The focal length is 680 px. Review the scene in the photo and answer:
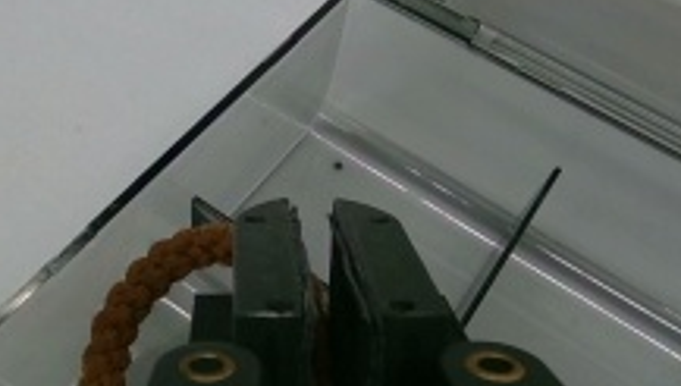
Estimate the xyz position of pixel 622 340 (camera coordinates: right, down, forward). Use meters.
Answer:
(0.065, 0.035, 0.167)

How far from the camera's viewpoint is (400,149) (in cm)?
18.9

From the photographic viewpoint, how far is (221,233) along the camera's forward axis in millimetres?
116

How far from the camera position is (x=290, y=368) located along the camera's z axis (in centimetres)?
7.7

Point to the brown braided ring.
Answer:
(130, 309)

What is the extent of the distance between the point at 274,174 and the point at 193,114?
0.030 metres

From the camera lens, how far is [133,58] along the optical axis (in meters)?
0.194

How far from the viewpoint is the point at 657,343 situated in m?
0.168

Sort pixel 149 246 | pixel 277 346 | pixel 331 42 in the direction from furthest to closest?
pixel 331 42 > pixel 149 246 > pixel 277 346

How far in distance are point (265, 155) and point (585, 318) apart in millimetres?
86

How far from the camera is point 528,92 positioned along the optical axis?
156 millimetres

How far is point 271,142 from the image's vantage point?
0.549ft

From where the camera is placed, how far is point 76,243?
0.110 meters

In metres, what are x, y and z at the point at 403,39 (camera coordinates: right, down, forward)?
(0.014, -0.036, 0.164)

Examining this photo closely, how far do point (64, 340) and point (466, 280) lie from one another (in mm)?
96

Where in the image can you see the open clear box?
(469, 136)

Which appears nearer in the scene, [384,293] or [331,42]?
[384,293]

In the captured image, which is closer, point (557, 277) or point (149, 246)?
point (149, 246)

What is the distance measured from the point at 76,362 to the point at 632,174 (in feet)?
0.406
